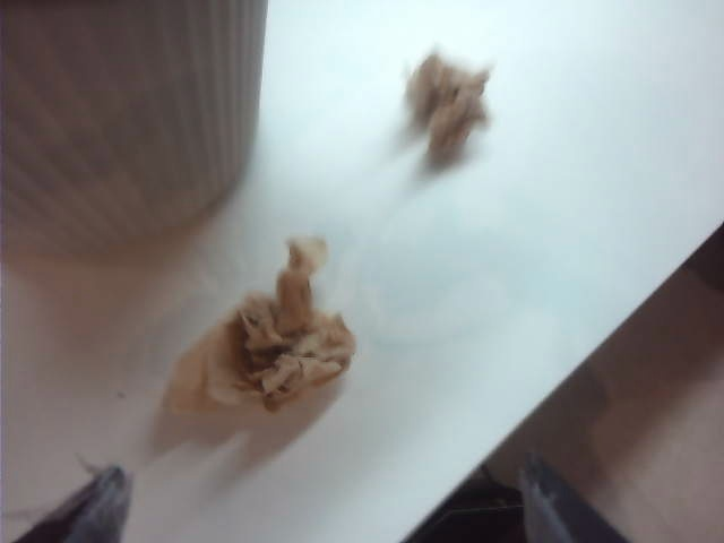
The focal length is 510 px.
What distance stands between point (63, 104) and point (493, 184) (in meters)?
0.256

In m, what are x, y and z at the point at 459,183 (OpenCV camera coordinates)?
(0.057, -0.058, 0.332)

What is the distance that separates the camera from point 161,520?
9.63 inches

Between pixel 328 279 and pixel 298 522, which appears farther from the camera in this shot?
pixel 328 279

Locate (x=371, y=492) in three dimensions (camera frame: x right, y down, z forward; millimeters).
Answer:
(0, 113, 266)

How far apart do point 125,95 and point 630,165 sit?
1.084 feet

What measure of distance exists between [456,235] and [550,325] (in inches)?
3.10

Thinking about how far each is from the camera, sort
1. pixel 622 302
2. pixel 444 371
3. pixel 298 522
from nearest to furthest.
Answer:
pixel 298 522
pixel 444 371
pixel 622 302

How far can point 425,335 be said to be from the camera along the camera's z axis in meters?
0.297

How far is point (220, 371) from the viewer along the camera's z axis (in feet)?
0.826

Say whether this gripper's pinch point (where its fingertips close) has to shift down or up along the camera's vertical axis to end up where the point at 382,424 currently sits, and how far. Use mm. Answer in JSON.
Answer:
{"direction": "down", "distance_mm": 44}

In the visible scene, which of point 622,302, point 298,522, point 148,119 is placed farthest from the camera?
point 622,302

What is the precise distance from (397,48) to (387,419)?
0.246 metres

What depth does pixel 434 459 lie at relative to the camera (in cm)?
27.7

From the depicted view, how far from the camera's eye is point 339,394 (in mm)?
278

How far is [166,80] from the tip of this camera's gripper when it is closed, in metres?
0.127

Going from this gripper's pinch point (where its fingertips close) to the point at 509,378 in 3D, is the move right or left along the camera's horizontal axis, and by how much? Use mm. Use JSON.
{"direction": "right", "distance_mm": 89}

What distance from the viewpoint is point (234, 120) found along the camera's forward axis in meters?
0.228

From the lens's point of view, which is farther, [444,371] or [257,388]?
[444,371]

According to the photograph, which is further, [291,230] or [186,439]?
[291,230]

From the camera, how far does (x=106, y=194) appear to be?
0.200 metres

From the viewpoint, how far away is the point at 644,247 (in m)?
0.343

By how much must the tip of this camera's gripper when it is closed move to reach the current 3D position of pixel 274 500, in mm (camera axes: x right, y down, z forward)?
(-39, 75, 161)

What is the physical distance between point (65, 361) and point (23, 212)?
95 millimetres

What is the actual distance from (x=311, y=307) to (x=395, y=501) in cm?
11.0

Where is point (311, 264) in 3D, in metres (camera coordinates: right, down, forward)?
(-0.031, -0.005, 0.265)

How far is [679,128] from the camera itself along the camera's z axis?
14.95 inches
